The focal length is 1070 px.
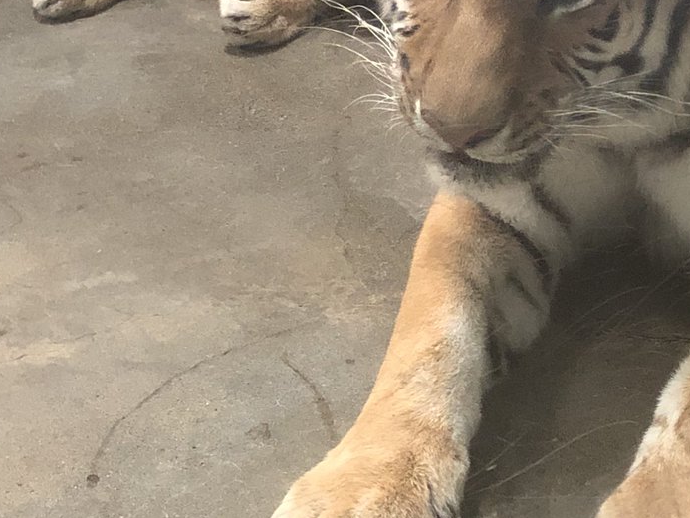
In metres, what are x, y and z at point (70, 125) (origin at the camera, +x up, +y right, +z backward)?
(0.22, -0.44, -1.77)

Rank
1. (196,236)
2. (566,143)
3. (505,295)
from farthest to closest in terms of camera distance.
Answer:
1. (196,236)
2. (505,295)
3. (566,143)

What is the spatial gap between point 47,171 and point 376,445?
2.58 ft

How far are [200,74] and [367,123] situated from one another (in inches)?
14.8

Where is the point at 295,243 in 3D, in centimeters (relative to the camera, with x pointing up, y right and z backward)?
(2, -7, -155)

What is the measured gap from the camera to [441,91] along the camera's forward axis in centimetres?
103

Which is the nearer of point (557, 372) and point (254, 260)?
point (557, 372)

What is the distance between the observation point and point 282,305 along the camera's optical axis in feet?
4.72

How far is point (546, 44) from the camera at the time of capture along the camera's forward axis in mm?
988

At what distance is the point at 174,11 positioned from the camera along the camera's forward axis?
2.06 meters

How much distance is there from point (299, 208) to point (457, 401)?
1.67 ft

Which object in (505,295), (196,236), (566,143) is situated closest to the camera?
(566,143)

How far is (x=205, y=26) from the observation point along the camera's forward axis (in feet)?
6.61

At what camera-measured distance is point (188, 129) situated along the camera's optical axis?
177cm

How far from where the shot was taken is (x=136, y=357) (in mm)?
1383

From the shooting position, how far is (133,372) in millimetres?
1363

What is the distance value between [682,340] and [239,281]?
607 millimetres

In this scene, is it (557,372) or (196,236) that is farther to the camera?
(196,236)

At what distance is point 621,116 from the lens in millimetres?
1127

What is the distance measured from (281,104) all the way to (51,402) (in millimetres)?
703

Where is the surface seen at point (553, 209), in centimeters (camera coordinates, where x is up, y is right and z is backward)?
(6, 25, -129)

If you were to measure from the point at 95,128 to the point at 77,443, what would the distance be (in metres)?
0.66

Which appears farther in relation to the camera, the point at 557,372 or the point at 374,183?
the point at 374,183
